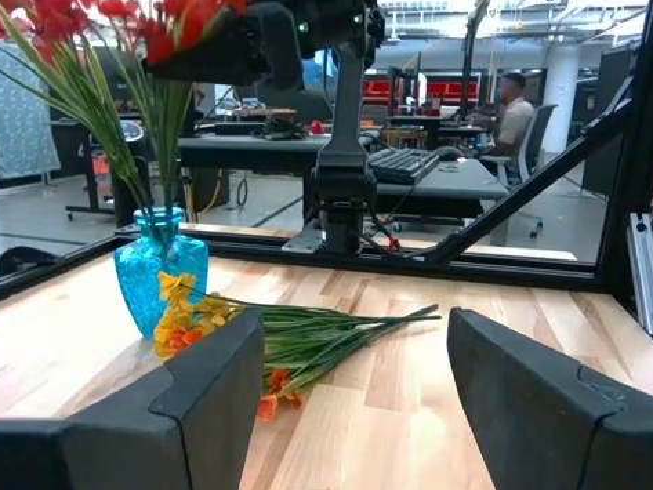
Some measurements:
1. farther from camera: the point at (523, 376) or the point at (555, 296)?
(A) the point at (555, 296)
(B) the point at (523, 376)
(A) the point at (555, 296)
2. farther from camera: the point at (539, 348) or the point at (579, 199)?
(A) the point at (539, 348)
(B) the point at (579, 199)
(B) the point at (579, 199)
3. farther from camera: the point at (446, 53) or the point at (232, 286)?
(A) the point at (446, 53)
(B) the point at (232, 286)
(A) the point at (446, 53)
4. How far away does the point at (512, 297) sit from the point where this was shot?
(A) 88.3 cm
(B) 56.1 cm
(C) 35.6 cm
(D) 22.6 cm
(B) 56.1 cm
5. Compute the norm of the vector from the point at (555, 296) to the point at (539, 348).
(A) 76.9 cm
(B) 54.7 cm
(B) 54.7 cm
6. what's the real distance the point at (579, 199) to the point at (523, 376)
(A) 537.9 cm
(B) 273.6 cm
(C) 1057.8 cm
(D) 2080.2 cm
(A) 537.9 cm
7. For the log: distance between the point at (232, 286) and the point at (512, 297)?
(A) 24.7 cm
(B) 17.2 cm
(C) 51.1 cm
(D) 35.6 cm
(D) 35.6 cm
